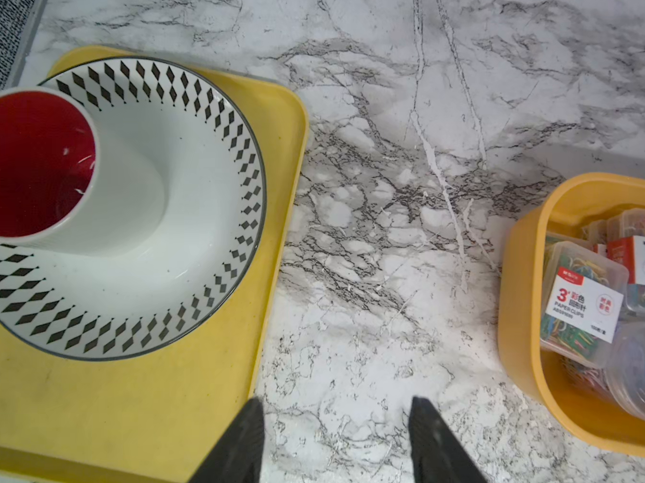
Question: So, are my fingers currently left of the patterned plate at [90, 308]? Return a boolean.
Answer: false

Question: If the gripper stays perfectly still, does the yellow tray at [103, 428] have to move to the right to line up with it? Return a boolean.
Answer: true

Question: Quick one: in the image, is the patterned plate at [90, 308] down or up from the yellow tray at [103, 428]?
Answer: up

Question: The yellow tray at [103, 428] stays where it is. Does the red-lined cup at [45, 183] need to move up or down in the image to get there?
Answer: down

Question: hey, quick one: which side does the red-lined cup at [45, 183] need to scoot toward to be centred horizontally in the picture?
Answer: right

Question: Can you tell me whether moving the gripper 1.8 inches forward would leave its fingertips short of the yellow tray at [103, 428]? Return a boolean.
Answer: true

